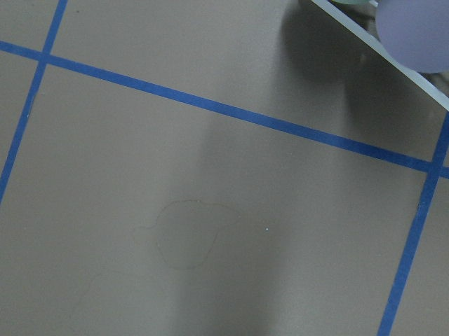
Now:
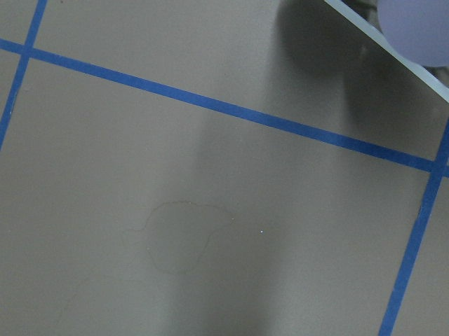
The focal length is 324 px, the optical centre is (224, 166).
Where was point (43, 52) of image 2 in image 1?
[59, 59]
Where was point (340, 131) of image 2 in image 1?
[341, 134]
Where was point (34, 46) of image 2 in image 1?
[51, 53]
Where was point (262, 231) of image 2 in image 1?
[267, 228]
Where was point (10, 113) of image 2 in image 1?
[27, 115]
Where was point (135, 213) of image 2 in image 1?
[146, 211]
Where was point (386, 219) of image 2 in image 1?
[386, 217]
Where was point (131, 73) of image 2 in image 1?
[143, 79]
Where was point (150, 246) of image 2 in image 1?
[160, 242]
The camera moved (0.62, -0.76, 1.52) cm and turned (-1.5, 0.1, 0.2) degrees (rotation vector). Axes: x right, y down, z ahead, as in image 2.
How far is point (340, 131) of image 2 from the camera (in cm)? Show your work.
In image 1: (341, 134)
Lens distortion: small
Corrected for the turn = (341, 134) rotated by (1.5, -0.1, -0.2) degrees = (341, 125)
Disparity in y = 125 - 131 = -6 px, too small to triangulate
Estimated depth: about 28.4 cm
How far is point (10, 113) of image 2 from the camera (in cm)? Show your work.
In image 1: (27, 115)
Lens distortion: small
Corrected for the turn = (27, 115) rotated by (1.5, -0.1, -0.2) degrees = (25, 107)
Disparity in x = 25 - 10 = 15 px
Pixels from centre = 25 - 224 = -199 px
Depth = (focal length * move right - pixels from centre * move ahead) / disparity = (324 * 0.62 - (-199) * 1.52) / 15 = (200.88 - (-302.48)) / 15 = 503.36 / 15 = 33.6 cm
